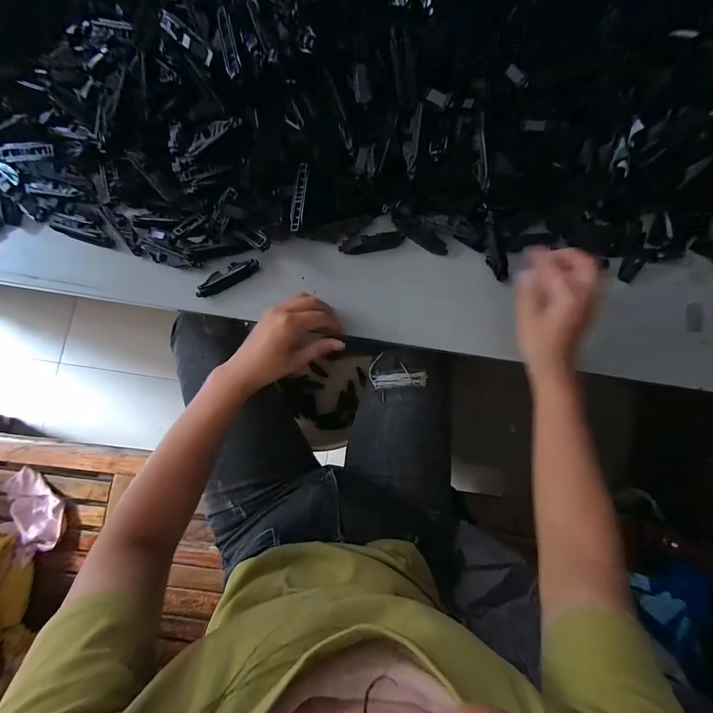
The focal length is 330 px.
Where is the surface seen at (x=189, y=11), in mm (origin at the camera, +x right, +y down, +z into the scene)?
(-184, -380, 364)

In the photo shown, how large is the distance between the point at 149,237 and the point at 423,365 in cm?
39.3

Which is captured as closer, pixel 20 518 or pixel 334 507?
pixel 334 507

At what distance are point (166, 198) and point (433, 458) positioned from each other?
0.490 metres

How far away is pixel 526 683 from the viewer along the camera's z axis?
0.214 meters

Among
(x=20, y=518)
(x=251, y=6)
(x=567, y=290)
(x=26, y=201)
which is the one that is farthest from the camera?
(x=20, y=518)

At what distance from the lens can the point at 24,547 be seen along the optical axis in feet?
2.023

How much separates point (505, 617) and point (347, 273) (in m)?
0.527

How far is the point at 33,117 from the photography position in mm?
396

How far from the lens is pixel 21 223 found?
0.419 m

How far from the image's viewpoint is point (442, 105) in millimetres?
345

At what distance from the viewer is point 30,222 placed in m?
0.419

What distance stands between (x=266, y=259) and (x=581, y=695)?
0.473 metres

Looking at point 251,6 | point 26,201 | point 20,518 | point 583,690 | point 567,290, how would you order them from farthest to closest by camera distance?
point 20,518 → point 26,201 → point 251,6 → point 567,290 → point 583,690

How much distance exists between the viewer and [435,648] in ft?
0.756

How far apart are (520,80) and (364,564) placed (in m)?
0.557

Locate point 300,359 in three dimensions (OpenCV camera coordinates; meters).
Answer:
(-0.061, 0.004, 0.357)

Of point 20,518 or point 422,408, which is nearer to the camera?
point 422,408

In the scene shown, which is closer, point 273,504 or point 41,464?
point 273,504

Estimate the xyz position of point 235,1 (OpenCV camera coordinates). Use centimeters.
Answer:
(-13.2, -38.6, 36.1)

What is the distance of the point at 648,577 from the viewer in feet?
1.882

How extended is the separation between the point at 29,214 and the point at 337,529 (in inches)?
21.36

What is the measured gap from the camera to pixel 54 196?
16.11 inches
